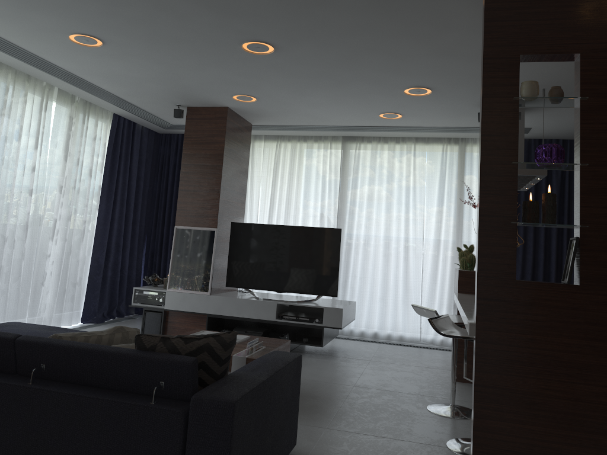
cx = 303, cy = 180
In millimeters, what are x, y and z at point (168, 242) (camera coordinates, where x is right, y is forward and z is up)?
(-1893, 7316, -856)

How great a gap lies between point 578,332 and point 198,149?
4.31 meters

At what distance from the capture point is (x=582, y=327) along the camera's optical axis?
2395mm

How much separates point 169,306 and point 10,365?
11.1 feet

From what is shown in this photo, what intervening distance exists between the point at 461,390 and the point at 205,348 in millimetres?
2900

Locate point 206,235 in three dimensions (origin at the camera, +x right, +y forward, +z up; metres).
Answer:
(-1.04, 5.63, -0.59)

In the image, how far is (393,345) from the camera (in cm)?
620

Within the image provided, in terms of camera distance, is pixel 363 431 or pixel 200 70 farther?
pixel 200 70

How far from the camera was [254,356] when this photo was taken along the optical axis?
341 cm

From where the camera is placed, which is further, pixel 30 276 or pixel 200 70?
pixel 30 276

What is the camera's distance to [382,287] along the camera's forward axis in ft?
21.5

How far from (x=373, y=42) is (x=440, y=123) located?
2378 mm

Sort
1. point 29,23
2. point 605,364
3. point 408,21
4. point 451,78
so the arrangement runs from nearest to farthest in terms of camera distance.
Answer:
point 605,364
point 408,21
point 29,23
point 451,78

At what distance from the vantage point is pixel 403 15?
3.29m

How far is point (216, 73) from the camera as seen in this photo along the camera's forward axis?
185 inches

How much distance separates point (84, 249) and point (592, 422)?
5405mm

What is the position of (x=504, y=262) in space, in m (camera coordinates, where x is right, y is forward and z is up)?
(0.97, 2.51, -0.39)

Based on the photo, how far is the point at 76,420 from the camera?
2.00 meters

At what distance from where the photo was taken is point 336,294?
17.6 ft

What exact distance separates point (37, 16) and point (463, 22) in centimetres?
293

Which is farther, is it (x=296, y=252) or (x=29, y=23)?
(x=296, y=252)

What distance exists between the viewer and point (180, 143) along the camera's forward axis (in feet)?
24.4

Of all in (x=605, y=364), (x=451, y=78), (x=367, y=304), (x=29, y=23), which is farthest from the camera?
(x=367, y=304)
